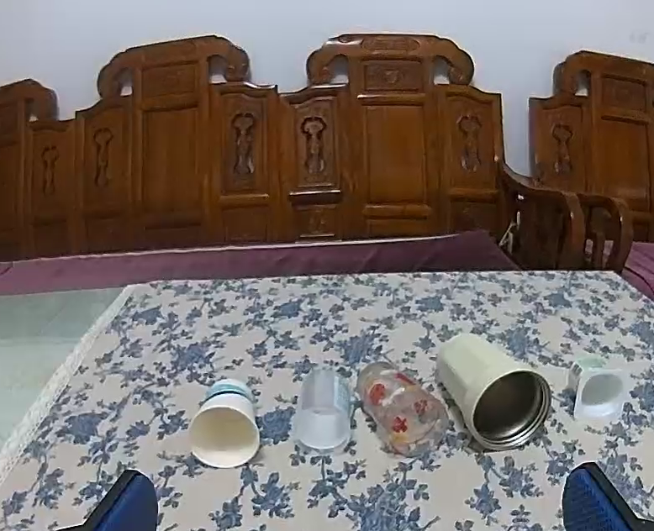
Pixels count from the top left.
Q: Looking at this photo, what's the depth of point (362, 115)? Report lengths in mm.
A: Around 1570 mm.
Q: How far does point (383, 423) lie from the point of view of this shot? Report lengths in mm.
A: 497 mm or so.
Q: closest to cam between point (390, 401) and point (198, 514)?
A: Pretty sure it's point (198, 514).
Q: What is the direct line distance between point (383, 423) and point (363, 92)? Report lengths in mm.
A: ~1278 mm
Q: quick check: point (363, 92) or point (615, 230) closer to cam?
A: It looks like point (615, 230) is nearer.
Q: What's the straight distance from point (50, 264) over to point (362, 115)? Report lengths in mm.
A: I get 1114 mm.
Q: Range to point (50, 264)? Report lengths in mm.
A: It's roughly 1534 mm from the lens.
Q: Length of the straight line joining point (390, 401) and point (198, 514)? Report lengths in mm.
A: Around 214 mm.
